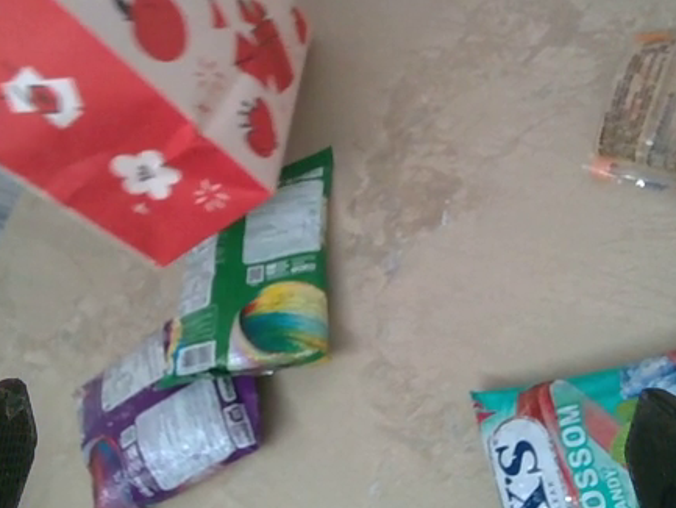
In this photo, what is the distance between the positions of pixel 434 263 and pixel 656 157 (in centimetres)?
13.4

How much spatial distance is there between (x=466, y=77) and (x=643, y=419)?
1.121 feet

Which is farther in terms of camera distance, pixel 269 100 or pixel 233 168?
pixel 269 100

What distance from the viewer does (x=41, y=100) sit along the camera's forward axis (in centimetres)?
31.1

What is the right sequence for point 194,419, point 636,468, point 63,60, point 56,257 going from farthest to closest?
1. point 56,257
2. point 194,419
3. point 63,60
4. point 636,468

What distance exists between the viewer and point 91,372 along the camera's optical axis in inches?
21.15

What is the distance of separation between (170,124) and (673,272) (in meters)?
0.263

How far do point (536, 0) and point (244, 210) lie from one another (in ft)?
0.758

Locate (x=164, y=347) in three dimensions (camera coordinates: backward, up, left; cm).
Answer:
(-45.5, -6.8, 12.7)

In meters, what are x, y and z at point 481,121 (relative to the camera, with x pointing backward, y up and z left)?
(-0.385, 0.084, -0.091)

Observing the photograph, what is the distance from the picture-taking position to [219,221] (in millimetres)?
370

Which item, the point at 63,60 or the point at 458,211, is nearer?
the point at 63,60

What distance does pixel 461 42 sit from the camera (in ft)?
1.354

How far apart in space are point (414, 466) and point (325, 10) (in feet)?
1.190

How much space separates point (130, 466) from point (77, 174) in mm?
200

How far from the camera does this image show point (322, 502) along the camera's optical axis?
0.371 metres

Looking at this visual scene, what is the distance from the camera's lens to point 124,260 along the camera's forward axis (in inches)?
22.08

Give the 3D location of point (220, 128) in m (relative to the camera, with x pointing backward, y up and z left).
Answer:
(-0.333, 0.069, 0.064)

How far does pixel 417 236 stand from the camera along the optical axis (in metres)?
0.387

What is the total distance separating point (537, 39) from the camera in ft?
1.242

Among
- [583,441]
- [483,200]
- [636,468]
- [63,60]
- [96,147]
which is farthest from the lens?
[483,200]

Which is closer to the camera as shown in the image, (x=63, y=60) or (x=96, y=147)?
(x=63, y=60)

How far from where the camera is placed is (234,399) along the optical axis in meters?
0.415
